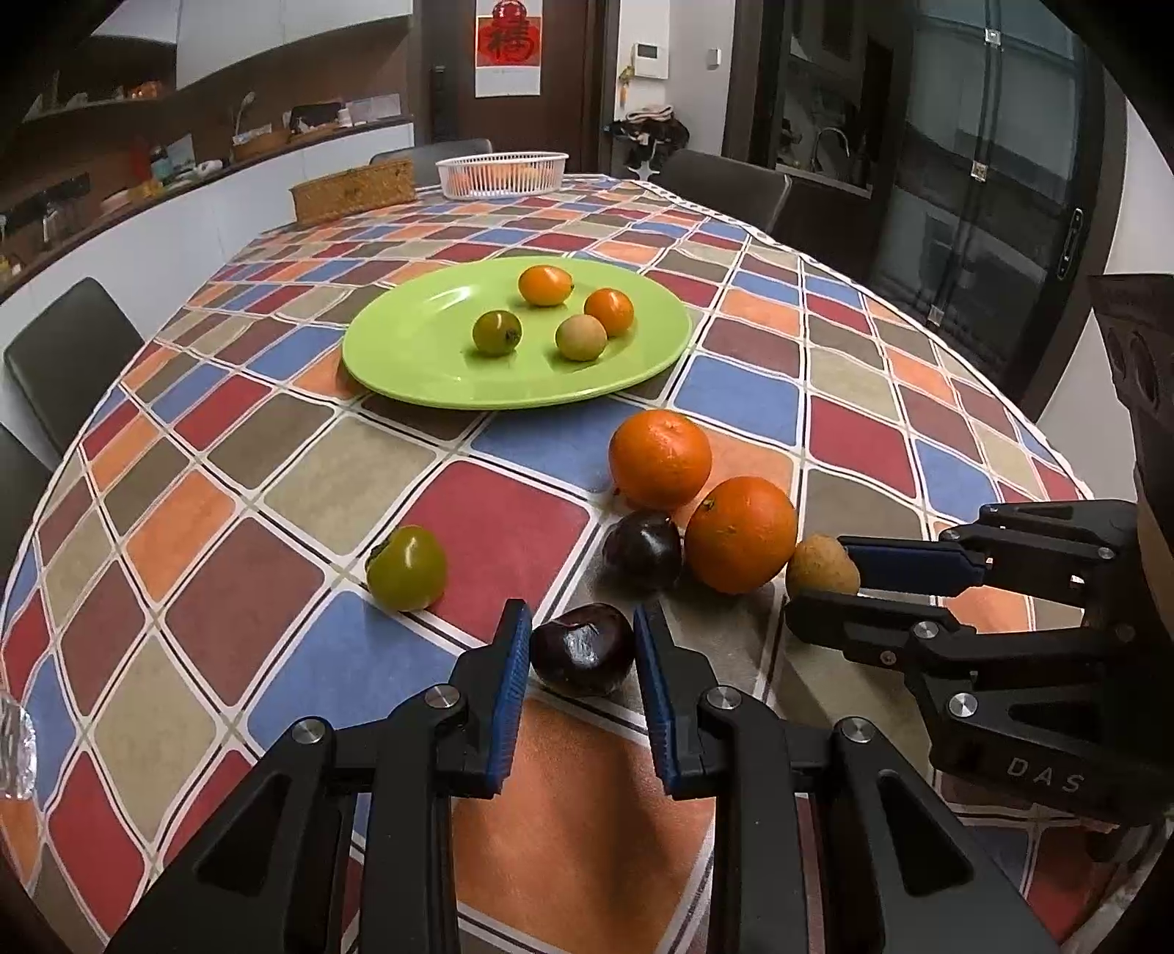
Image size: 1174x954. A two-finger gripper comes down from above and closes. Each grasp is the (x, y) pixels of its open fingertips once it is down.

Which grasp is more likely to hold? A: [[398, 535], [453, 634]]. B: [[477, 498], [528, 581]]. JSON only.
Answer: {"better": "A", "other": "misses"}

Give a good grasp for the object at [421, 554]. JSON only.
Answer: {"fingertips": [[395, 516], [438, 670]]}

